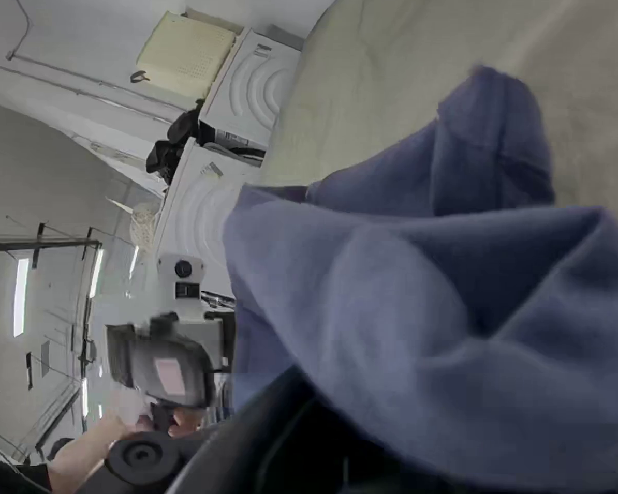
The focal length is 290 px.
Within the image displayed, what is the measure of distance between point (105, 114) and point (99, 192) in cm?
310.1

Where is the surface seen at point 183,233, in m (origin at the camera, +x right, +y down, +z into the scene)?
(-0.509, -0.045, 1.132)

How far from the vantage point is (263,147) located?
1.222 m

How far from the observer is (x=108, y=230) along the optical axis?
420.0 cm

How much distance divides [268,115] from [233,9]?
0.683m

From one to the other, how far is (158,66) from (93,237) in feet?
13.640

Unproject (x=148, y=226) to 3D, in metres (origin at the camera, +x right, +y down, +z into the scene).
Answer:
(-0.766, -0.075, 1.279)

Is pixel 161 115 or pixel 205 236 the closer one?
pixel 205 236

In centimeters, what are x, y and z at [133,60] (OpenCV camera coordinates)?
(-140.0, -133.4, 169.6)

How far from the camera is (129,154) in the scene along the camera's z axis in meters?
2.590

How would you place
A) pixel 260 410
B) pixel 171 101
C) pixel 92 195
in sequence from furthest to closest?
pixel 92 195 → pixel 171 101 → pixel 260 410

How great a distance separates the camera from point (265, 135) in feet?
3.968

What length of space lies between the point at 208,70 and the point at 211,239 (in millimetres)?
856

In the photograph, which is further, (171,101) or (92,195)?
(92,195)

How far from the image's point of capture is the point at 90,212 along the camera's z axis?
408.0cm

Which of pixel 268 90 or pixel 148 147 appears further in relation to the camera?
pixel 148 147

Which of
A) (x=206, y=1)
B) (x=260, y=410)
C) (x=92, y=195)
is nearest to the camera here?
(x=260, y=410)

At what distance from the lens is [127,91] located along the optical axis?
1757 millimetres

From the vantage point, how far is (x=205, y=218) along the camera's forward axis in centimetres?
115.0

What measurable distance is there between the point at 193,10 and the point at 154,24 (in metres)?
0.396

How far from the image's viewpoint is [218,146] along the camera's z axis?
1.208 m

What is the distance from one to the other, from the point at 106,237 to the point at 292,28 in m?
4.511

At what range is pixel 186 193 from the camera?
1.125 m
